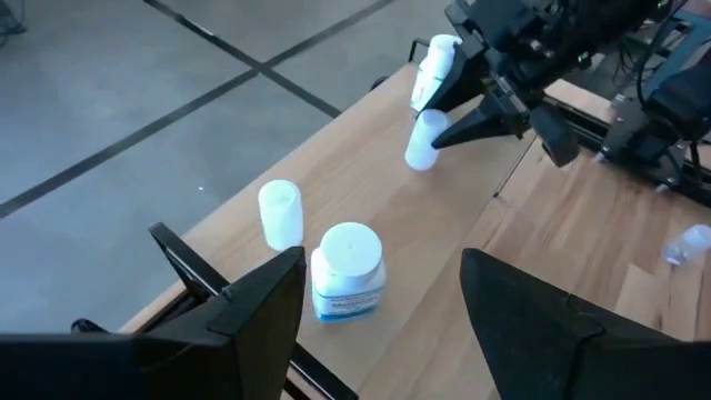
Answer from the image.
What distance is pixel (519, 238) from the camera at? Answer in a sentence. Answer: It's 0.53m away.
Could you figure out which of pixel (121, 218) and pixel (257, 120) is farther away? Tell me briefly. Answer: Pixel (257, 120), by depth.
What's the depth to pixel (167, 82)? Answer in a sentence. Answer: The camera is 1.96m from pixel (167, 82).
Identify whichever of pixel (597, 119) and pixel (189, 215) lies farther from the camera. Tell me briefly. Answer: Pixel (189, 215).
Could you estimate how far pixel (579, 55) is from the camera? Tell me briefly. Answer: Close to 0.29m.
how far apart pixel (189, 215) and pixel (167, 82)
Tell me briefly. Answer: Looks like 0.94m.
